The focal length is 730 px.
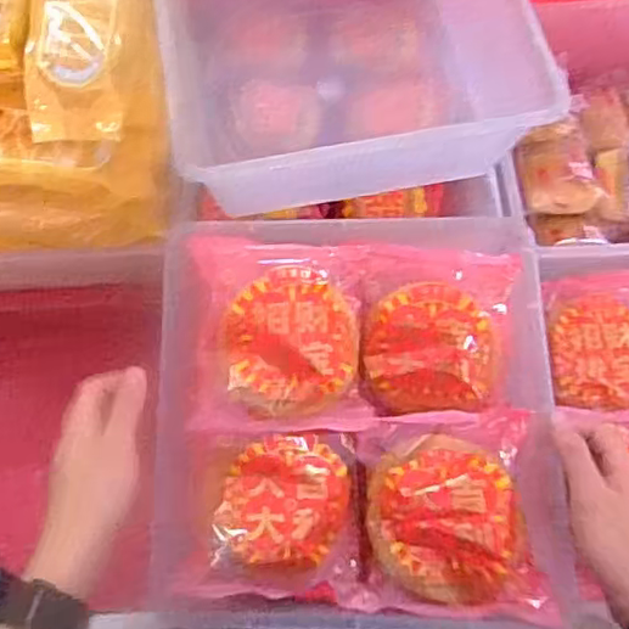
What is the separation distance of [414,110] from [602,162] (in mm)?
223

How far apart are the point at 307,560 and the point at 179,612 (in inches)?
3.98

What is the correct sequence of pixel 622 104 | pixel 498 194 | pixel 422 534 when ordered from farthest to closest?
1. pixel 622 104
2. pixel 498 194
3. pixel 422 534

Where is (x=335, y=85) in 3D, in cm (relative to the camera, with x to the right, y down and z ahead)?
(2.1, -22.9, 70.2)

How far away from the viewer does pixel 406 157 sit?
59.4cm

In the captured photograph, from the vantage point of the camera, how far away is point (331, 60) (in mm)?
720

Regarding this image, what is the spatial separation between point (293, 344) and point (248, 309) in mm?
42

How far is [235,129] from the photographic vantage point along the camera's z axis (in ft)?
2.227

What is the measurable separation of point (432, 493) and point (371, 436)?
0.213ft

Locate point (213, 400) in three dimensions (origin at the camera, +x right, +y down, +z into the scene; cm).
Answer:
(-7.6, 6.2, 55.0)

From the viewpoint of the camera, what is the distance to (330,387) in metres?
0.551

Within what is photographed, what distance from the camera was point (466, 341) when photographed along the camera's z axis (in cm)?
57.5

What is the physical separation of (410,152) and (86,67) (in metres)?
0.274

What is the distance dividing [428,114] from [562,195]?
17.2cm

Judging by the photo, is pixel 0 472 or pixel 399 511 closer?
pixel 399 511

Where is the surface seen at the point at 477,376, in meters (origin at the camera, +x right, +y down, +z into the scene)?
(0.123, 0.044, 0.581)

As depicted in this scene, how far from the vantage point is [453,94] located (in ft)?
2.251

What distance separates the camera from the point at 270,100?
0.693m

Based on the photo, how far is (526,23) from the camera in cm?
56.1

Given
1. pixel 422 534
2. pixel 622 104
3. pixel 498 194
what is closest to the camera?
pixel 422 534

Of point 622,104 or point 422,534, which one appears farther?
point 622,104

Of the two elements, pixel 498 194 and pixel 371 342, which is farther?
pixel 498 194

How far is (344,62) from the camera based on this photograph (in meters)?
0.715
